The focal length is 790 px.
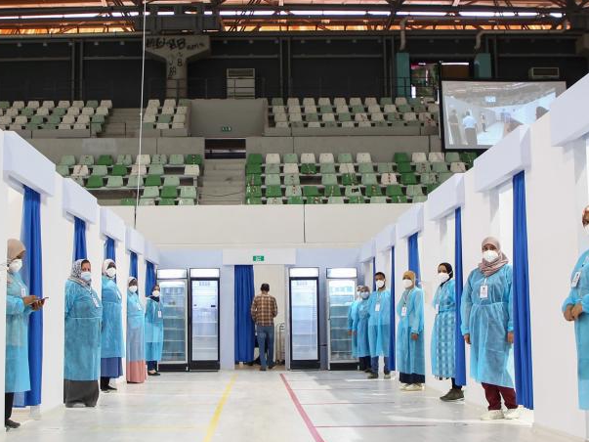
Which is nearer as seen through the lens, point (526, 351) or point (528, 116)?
point (526, 351)

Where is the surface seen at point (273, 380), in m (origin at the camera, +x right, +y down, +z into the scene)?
(-0.33, 2.38, 11.69)

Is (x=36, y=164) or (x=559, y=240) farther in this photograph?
(x=36, y=164)

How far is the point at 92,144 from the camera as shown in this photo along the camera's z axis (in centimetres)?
1963

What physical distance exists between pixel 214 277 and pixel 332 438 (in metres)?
9.92

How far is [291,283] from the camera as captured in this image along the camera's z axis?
50.5 ft

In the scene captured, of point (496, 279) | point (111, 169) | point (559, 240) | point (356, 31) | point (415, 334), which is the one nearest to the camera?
point (559, 240)

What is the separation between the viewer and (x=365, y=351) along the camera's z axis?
13.3 meters

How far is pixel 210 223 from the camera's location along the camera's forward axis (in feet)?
50.7

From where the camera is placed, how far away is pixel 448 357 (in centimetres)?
829

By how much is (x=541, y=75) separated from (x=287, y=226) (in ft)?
37.5

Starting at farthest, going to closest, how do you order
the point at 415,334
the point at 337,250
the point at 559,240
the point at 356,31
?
the point at 356,31, the point at 337,250, the point at 415,334, the point at 559,240

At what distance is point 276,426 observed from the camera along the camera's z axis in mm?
5961

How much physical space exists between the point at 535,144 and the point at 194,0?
54.6 ft

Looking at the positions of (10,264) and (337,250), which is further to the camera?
(337,250)

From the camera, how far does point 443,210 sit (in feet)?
28.4

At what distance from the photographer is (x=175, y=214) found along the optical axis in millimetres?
15419

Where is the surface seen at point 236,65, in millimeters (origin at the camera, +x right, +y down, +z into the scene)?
(-1703, -4517, 23156)

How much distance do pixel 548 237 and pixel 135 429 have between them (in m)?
3.30

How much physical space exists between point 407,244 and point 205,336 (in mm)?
5891

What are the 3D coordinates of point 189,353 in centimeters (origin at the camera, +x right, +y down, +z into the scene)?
(-200, 252, 1487)

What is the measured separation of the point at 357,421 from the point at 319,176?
41.6ft

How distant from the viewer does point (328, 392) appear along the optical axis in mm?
9525
